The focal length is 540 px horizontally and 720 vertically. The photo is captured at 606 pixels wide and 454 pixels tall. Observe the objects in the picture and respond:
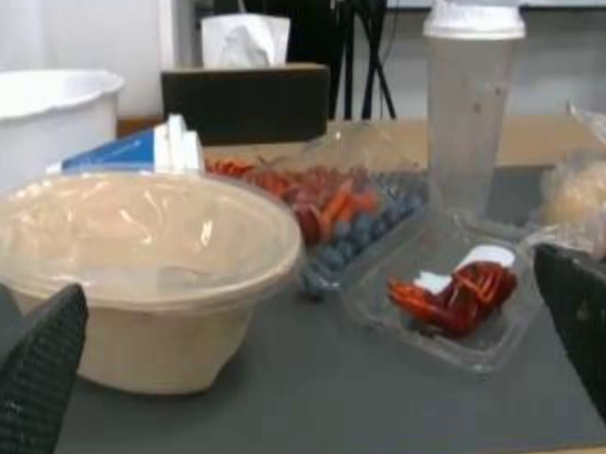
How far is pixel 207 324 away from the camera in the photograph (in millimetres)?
271

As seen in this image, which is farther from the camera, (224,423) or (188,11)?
(188,11)

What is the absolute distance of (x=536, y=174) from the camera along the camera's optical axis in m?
0.66

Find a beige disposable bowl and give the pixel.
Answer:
[134,277]

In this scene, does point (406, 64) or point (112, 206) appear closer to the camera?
point (112, 206)

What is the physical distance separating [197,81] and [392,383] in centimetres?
49.2

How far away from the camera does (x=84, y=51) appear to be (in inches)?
29.72

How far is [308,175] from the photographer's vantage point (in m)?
0.51

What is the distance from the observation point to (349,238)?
449mm

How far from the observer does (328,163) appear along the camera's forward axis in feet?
1.73

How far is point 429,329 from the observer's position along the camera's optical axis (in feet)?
1.19

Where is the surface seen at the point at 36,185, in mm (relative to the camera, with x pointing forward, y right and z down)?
(368, -189, -22)

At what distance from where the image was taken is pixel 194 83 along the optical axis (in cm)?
71.7

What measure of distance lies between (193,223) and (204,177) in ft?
0.09

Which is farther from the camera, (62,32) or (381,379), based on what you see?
(62,32)

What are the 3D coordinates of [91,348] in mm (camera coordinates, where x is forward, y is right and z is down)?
(279, -113, 49)

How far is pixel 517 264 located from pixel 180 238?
274mm

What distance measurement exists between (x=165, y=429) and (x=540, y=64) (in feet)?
10.62
